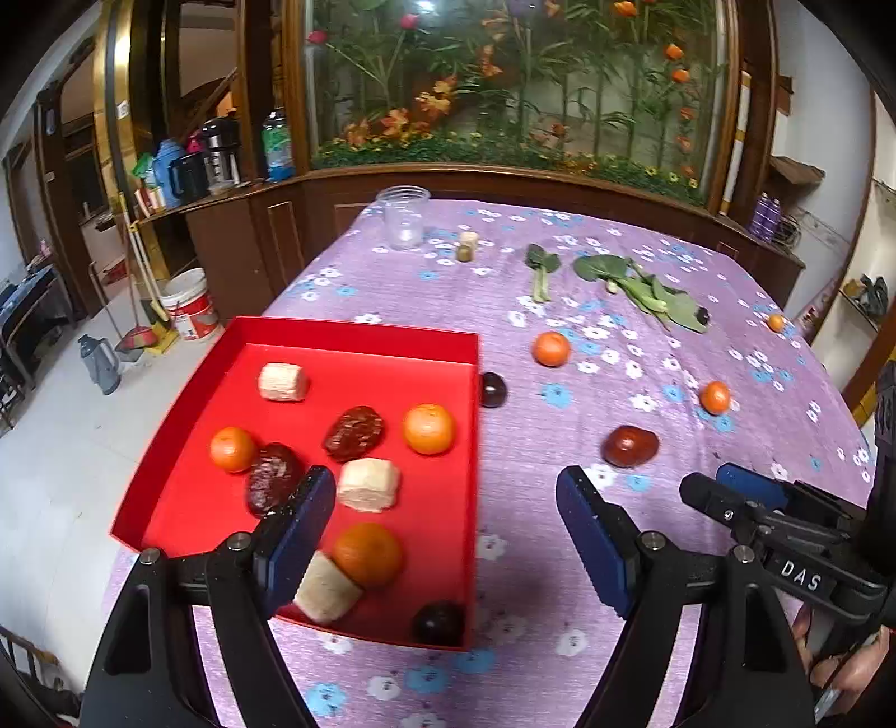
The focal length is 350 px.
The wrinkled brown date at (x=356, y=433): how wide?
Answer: 2.9 cm
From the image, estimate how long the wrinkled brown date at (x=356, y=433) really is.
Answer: 4.3 cm
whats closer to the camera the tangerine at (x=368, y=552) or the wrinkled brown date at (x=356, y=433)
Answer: the tangerine
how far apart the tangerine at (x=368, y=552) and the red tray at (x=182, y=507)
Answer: 15.2 cm
